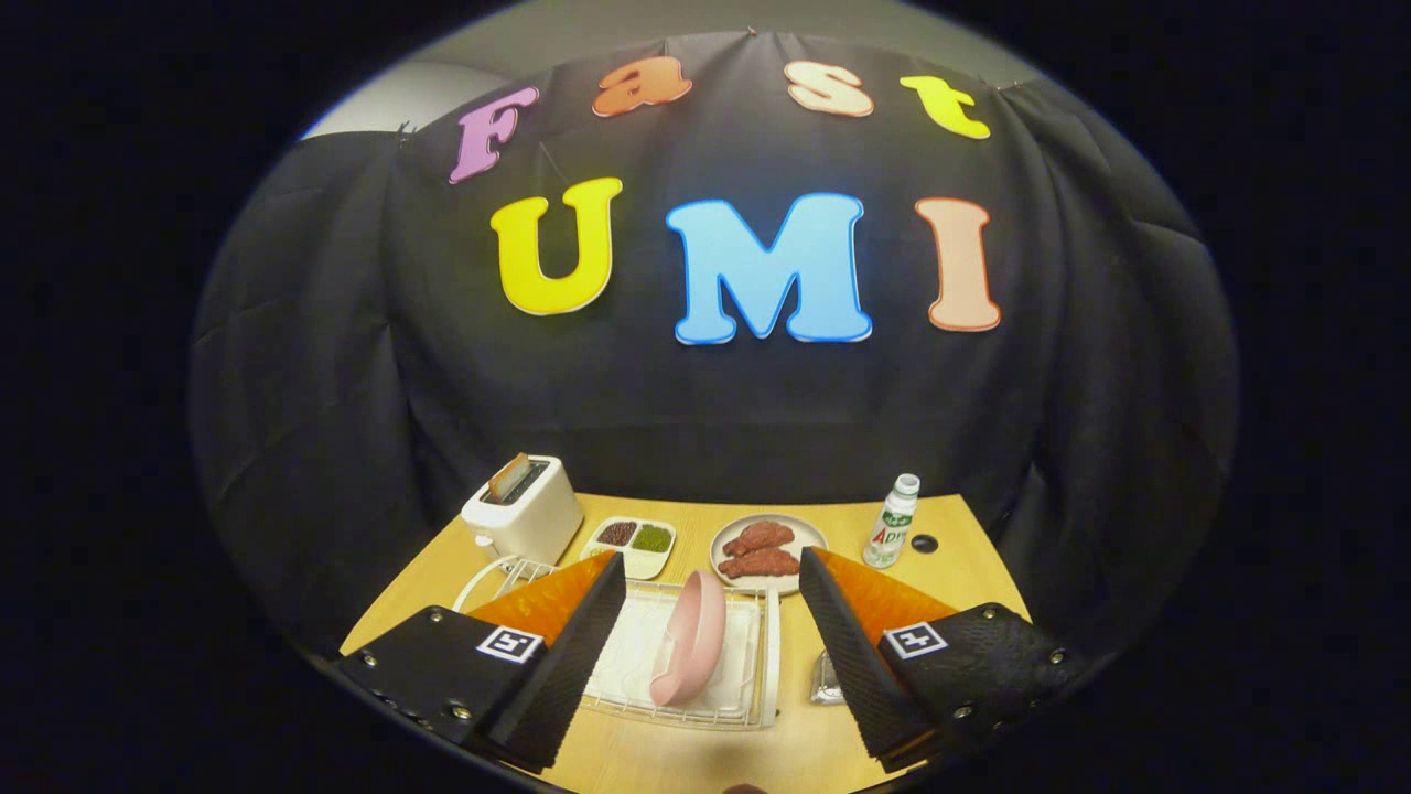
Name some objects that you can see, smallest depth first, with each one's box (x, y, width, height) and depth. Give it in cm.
- white bottle: [862, 473, 57, 96]; 45.8 cm
- bread slice: [488, 452, 43, 51]; 50.5 cm
- white toaster: [461, 455, 122, 110]; 51.6 cm
- brown meat piece: [719, 547, 80, 32]; 52.3 cm
- blue letter M: [666, 193, 206, 151]; 52.8 cm
- brown meat piece: [723, 521, 71, 36]; 58.4 cm
- round plate: [710, 514, 118, 82]; 59.3 cm
- yellow letter U: [489, 178, 134, 137]; 61.2 cm

